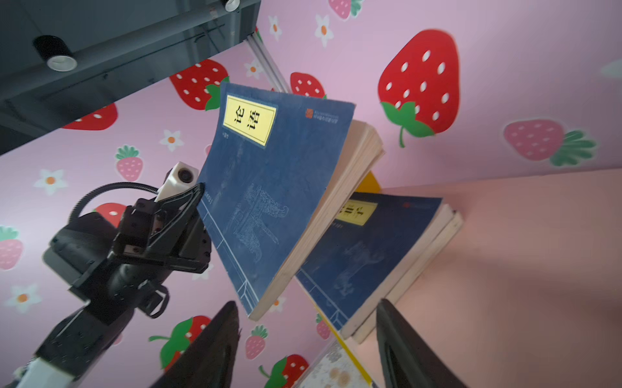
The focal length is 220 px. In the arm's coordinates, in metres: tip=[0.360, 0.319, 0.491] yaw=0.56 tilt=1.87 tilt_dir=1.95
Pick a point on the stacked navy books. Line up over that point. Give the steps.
Stacked navy books: pixel (370, 248)
Going straight down, the gripper lands: below the picture
Error right in the picture ≈ 0.045 m
Error up in the picture ≈ 0.103 m
Picture right, in the arm's axes = (cos(yaw), sin(yaw)) = (cos(0.56), sin(0.56)) = (0.847, 0.531)
Picture up, in the arm's axes = (-sin(yaw), cos(yaw)) = (-0.531, 0.847)
Move = error right · picture right + error up · picture up = 0.045 · (0.847, 0.531) + 0.103 · (-0.531, 0.847) = (-0.017, 0.111) m
New position = tip + move = (0.360, 0.319) + (-0.017, 0.111) = (0.343, 0.430) m
Length of the move = √((-0.017)² + 0.111²) = 0.112 m
Lined up to begin with (within 0.02 m)? 0.112 ≥ 0.02, so no
